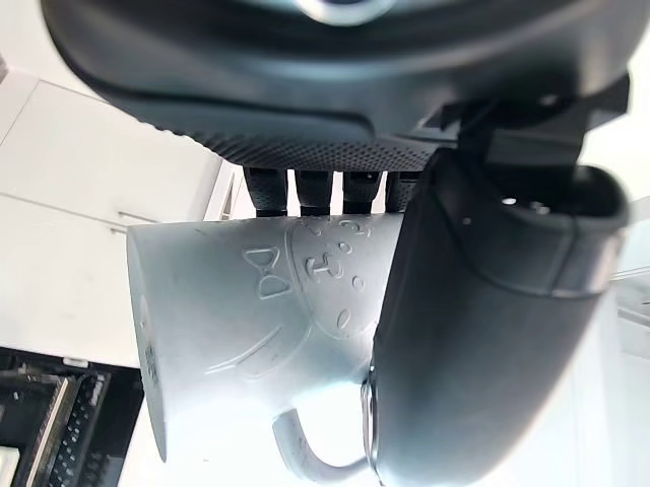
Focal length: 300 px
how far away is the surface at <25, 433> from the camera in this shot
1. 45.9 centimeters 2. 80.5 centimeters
2. 80.5 centimeters
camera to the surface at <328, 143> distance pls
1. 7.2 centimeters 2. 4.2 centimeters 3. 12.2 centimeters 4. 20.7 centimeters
1. 7.2 centimeters
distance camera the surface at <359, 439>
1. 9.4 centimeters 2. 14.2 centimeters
1. 9.4 centimeters
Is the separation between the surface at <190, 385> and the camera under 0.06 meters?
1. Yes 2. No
2. No
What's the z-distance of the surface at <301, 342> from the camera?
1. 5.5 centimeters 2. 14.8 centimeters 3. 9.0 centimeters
3. 9.0 centimeters
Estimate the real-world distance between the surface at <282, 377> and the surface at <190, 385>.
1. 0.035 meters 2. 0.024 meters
2. 0.024 meters
